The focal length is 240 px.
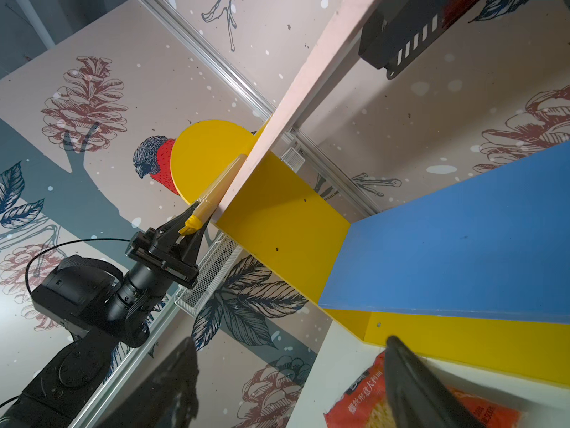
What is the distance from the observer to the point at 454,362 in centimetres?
35.4

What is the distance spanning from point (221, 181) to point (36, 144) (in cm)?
49.5

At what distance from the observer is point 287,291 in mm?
692

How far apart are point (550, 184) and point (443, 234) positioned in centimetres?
11.6

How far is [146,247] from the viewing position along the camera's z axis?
0.33 metres

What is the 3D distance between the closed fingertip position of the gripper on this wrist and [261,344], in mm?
610

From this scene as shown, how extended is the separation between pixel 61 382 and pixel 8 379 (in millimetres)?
368

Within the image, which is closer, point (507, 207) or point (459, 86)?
point (507, 207)

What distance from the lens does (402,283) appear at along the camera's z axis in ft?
1.11

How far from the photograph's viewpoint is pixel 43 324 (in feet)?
1.62

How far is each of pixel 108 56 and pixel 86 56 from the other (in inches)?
1.84

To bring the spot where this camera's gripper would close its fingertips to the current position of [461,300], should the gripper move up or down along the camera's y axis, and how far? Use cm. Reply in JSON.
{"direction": "down", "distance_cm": 3.8}

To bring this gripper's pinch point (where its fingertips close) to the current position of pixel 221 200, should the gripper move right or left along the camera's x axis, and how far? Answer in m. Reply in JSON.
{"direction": "left", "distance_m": 0.096}

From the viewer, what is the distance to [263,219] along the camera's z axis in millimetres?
480

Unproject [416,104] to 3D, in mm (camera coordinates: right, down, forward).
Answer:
(287, -222, 511)

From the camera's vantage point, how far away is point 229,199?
1.104 ft

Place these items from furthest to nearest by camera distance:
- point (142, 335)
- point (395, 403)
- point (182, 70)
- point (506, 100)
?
1. point (182, 70)
2. point (506, 100)
3. point (142, 335)
4. point (395, 403)

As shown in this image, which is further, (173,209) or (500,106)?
(173,209)

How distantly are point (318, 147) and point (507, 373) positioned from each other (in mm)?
636

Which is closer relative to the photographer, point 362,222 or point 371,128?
point 362,222

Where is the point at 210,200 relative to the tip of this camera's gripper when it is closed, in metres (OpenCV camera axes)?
(-0.110, -0.068, 0.254)

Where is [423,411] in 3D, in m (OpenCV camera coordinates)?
(0.040, 0.053, 0.068)

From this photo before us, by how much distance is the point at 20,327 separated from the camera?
48.0cm

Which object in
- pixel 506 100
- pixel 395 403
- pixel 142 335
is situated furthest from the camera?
pixel 506 100

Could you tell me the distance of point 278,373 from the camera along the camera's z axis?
0.64m

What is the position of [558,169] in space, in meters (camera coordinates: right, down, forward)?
(0.298, -0.045, 0.253)

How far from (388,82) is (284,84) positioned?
279mm
